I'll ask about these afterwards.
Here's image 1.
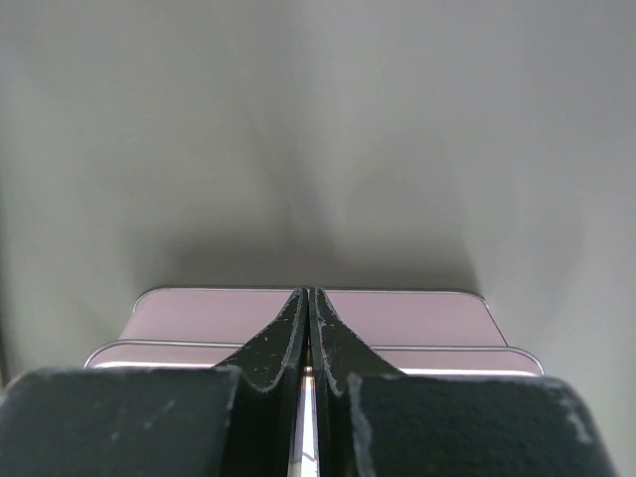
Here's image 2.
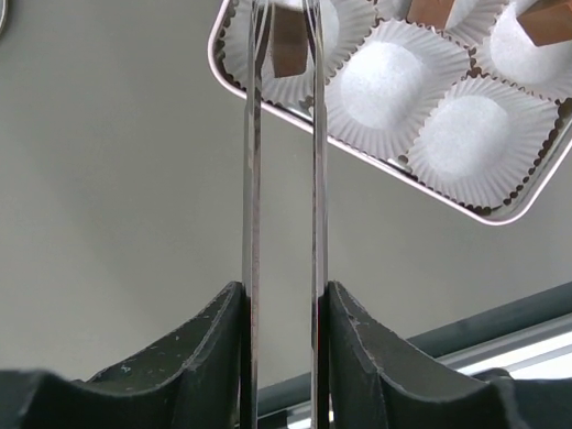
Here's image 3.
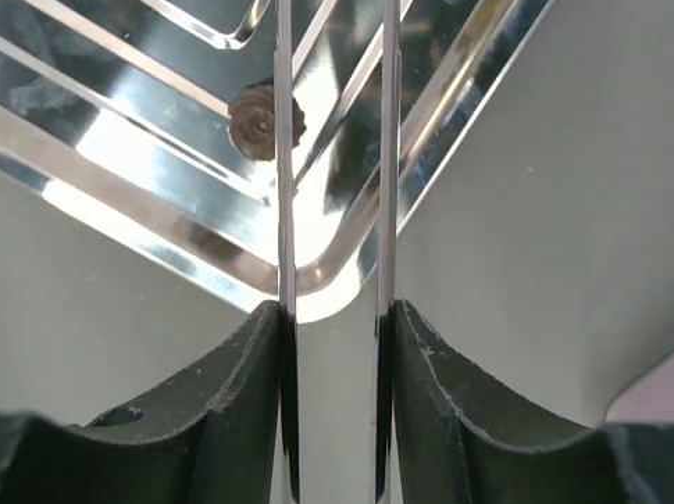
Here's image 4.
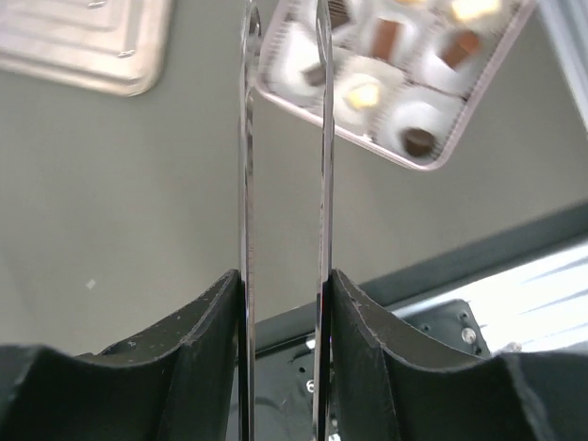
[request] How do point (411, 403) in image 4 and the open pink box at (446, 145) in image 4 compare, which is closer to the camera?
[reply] point (411, 403) in image 4
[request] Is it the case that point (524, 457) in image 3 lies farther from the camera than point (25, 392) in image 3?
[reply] no
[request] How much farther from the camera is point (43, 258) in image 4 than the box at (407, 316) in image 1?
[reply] 29.7 centimeters
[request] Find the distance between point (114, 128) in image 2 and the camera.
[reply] 27.4 centimeters
